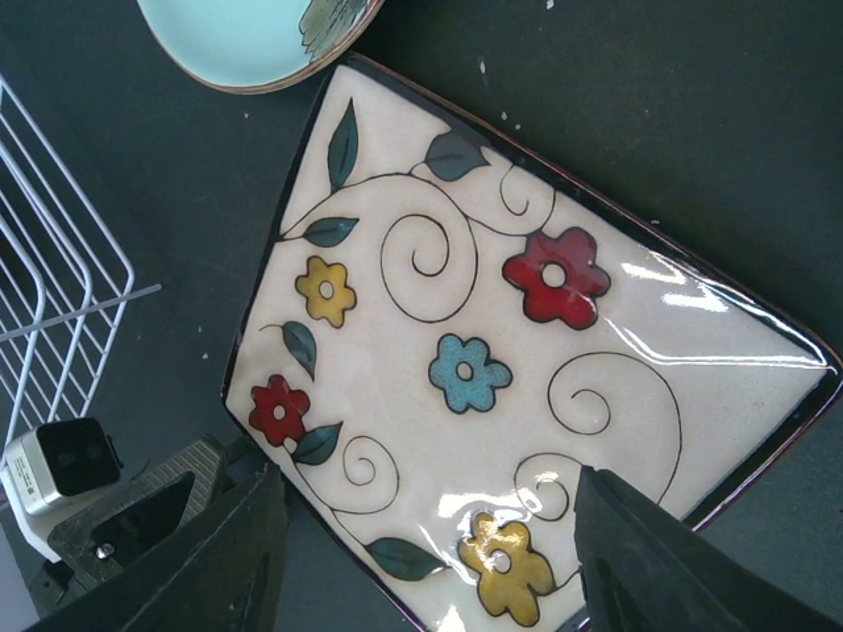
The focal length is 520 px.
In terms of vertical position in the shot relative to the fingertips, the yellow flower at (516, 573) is further down.
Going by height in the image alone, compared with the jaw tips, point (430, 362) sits higher.
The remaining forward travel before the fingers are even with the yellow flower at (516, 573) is 77 mm.
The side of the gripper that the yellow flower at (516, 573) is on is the right.
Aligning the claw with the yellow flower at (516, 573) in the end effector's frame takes 38 mm to the right and 120 mm down.
